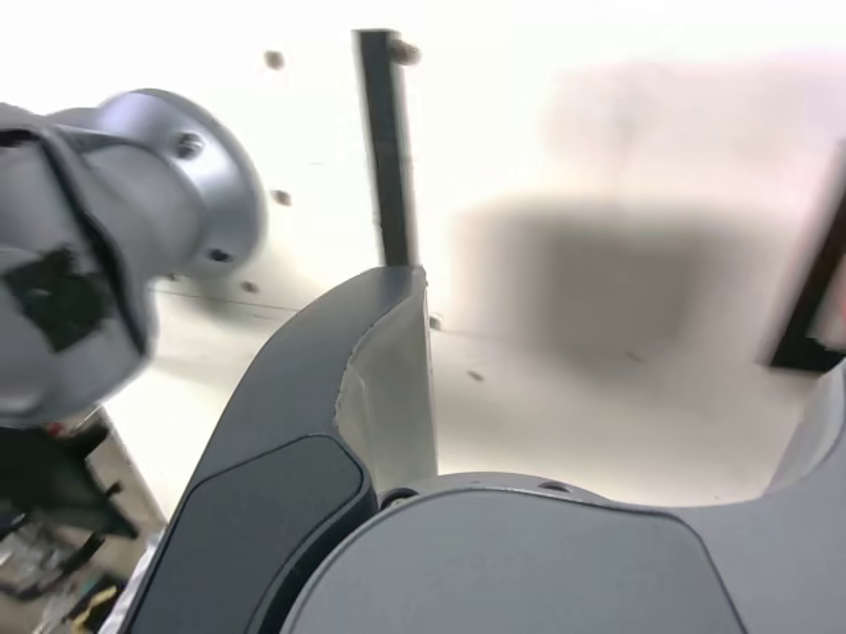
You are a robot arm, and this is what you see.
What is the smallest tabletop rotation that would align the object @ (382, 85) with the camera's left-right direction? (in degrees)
86

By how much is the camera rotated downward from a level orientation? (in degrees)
51

